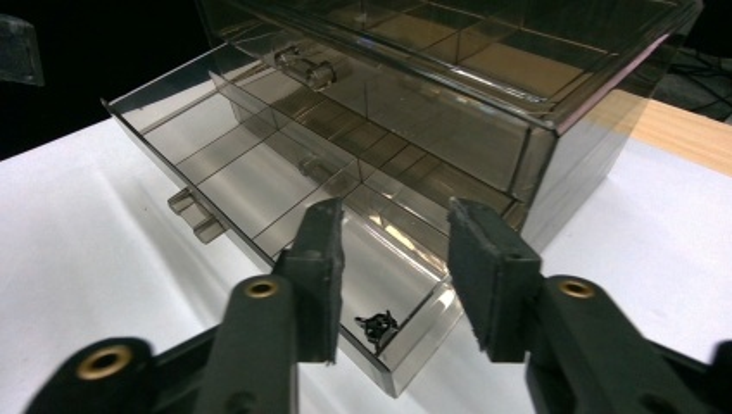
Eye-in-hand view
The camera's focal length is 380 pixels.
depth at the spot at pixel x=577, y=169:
0.151 metres
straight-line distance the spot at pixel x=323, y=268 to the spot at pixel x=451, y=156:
0.087 metres
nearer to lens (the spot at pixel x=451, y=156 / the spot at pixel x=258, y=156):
the spot at pixel x=451, y=156
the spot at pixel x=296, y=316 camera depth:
0.072 metres
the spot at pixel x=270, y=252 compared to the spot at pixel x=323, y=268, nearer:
the spot at pixel x=323, y=268
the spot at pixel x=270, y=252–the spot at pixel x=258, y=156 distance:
0.089 metres
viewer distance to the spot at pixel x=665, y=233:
0.200 metres
